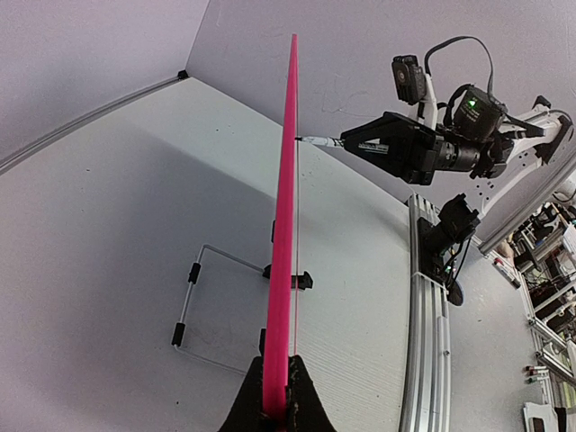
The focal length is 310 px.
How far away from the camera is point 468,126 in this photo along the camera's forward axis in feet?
1.074

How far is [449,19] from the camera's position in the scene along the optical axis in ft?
1.773

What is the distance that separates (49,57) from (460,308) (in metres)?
0.941

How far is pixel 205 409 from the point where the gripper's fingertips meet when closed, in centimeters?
26.5

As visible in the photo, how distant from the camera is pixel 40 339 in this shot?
24.7 cm

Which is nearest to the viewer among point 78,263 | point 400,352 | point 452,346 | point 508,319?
point 78,263

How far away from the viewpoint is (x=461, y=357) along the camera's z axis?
0.478 meters

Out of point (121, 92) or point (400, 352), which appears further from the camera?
point (121, 92)

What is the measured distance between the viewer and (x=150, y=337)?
12.38 inches

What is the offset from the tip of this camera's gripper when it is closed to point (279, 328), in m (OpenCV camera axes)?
(-0.001, -0.021, -0.019)

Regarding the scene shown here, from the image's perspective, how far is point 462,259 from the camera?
0.683 m

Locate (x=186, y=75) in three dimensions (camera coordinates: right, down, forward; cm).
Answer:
(-28.1, -40.7, 83.3)

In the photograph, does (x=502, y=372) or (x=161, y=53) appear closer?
(x=502, y=372)

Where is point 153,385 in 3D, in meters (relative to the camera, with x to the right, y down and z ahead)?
(-0.138, 0.190, 0.277)

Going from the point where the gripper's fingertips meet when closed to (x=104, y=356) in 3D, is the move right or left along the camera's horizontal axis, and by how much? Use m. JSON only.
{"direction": "left", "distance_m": 0.194}

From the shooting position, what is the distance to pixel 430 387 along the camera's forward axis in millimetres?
405

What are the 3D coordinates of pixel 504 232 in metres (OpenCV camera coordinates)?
(0.665, 0.065, 0.742)

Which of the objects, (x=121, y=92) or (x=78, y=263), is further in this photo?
(x=121, y=92)

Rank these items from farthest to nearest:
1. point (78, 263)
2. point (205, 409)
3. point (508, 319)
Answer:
point (508, 319), point (78, 263), point (205, 409)

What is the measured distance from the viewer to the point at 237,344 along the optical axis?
0.354m

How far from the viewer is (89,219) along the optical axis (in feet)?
1.240

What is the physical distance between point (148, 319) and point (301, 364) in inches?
11.99

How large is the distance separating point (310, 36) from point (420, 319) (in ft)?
2.250

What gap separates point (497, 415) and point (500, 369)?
121 mm

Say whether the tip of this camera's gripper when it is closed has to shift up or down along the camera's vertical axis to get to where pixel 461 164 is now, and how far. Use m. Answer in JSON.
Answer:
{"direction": "up", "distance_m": 0.114}

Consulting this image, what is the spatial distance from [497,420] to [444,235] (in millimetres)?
421

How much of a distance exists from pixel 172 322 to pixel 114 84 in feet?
1.764
